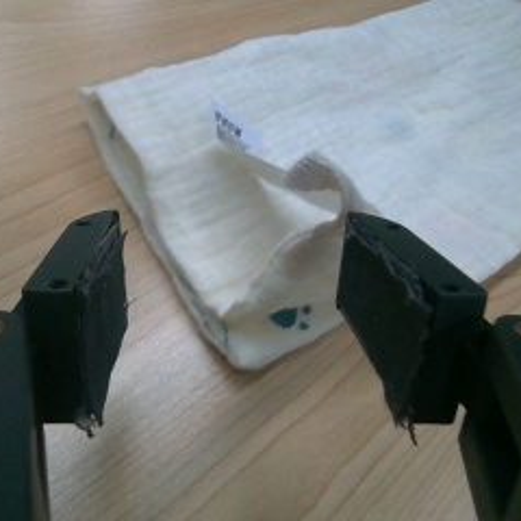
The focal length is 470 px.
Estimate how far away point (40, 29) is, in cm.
23.3
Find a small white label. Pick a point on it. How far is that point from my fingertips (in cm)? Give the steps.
Where the fingertips would meet: at (222, 240), depth ≈ 10.8 cm
Small white label: at (235, 133), depth ≈ 18.4 cm
Ahead = object depth - fingertip depth = 18.4 - 10.8 = 7.6 cm
Right of the fingertips ≈ 0.8 cm
Down from the fingertips ≈ -4.5 cm
Distance = √(ahead² + right² + down²) = √(7.6² + 0.8² + (-4.5)²) = 8.9 cm
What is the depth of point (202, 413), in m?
0.14
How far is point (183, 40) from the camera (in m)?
0.24
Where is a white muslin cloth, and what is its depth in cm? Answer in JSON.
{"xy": [456, 113], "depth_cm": 22.5}
